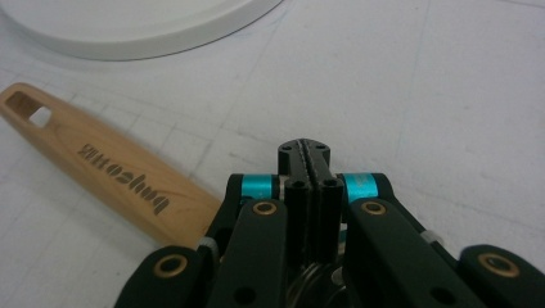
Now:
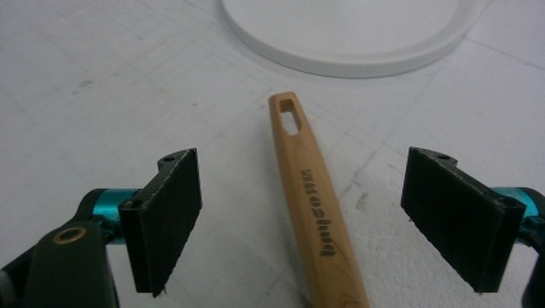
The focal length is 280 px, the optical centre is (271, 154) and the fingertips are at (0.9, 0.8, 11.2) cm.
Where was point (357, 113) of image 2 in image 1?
[188, 96]
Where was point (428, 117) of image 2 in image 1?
[276, 76]
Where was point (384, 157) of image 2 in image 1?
[224, 145]
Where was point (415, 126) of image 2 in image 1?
[260, 93]
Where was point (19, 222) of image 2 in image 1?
out of view
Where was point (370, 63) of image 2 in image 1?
[191, 26]
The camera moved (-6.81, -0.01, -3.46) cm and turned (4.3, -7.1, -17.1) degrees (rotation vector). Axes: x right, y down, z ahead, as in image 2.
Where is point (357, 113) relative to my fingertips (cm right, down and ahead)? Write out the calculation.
In image 1: (188, 96)
Lens distortion: small
Without the rotation = (188, 96) rotated by (-4.3, 7.1, 17.1) degrees = (242, 103)
Shift in x = 242 - 357 = -115 px
Pixels from centre = 242 - 271 = -29 px
Depth = (focal length × move right - pixels from centre × move ahead) / shift = (280 × (-6.81) - (-29) × (-3.46)) / (-115) = (-1906.8 - 100.34) / (-115) = -2007.14 / (-115) = 17.5 cm
Right of the camera = (x - centre x) × depth / focal length = (357 - 271) × 17.5 / 280 = 5.4 cm
Down from the camera = (y - centre y) × depth / focal length = (113 - 154) × 17.5 / 280 = -2.6 cm
From the fingertips = (right, down, depth) - fingertips = (5.4, -2.6, 17.5) - (0.9, 0.8, 11.2) = (4.5, -3.4, 6.3) cm
Between the fingers? no
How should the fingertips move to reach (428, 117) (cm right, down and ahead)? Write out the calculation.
In image 1: (276, 76)
Lens distortion: small
Without the rotation = (276, 76) rotated by (-4.3, 7.1, 17.1) degrees = (330, 107)
Shift in x = 330 - 428 = -98 px
Pixels from centre = 330 - 271 = 59 px
Depth = (focal length × move right - pixels from centre × move ahead) / shift = (280 × (-6.81) - 59 × (-3.46)) / (-98) = (-1906.8 - (-204.14)) / (-98) = -1702.66 / (-98) = 17.4 cm
Right of the camera = (x - centre x) × depth / focal length = (428 - 271) × 17.4 / 280 = 9.8 cm
Down from the camera = (y - centre y) × depth / focal length = (117 - 154) × 17.4 / 280 = -2.3 cm
From the fingertips = (right, down, depth) - fingertips = (9.8, -2.3, 17.4) - (0.9, 0.8, 11.2) = (8.9, -3.1, 6.2) cm
Between the fingers? no
